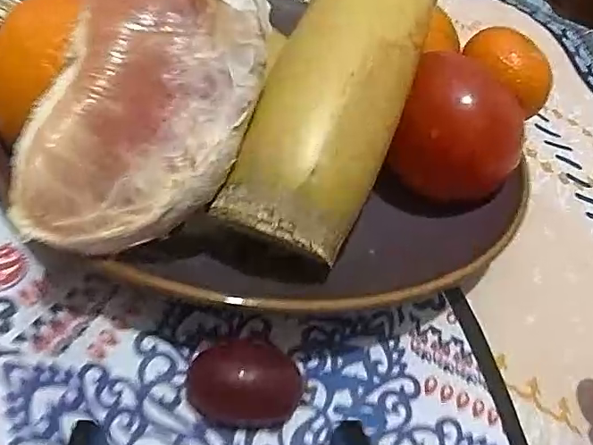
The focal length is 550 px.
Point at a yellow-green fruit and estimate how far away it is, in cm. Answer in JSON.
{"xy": [336, 103], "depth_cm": 12.2}
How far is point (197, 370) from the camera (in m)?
0.13
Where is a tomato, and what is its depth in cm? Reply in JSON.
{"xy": [456, 125], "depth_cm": 14.3}
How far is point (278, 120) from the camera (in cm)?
12.3
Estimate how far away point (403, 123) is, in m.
0.15
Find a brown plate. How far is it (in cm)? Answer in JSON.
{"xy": [434, 264], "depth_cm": 13.8}
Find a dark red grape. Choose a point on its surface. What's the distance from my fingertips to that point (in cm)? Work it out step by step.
Where the fingertips would meet: at (220, 437), depth ~ 13.1 cm
Dark red grape: at (244, 383), depth ~ 12.9 cm
Ahead = object depth - fingertip depth = 12.9 - 13.1 = -0.2 cm
Right of the fingertips ~ 0.6 cm
Down from the fingertips ~ -1.4 cm
Distance = sqrt(ahead**2 + right**2 + down**2) = sqrt((-0.2)**2 + 0.6**2 + (-1.4)**2) = 1.5 cm
